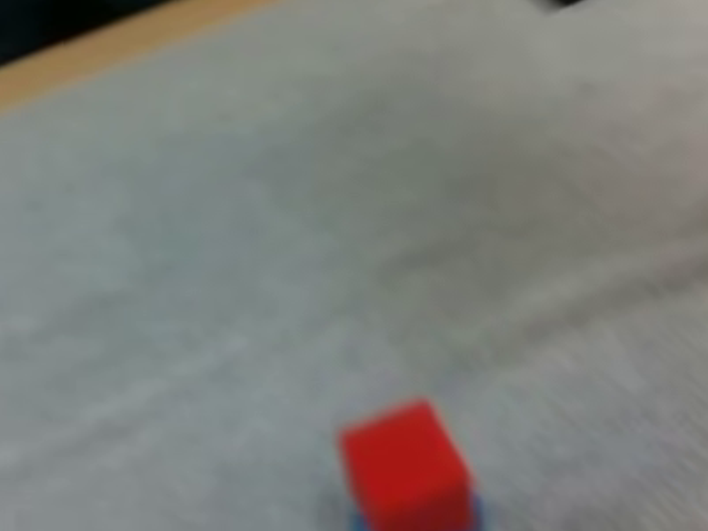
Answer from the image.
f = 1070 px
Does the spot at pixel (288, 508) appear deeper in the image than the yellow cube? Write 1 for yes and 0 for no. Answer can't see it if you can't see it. can't see it
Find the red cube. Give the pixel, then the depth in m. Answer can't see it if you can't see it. (405, 477), 0.388 m
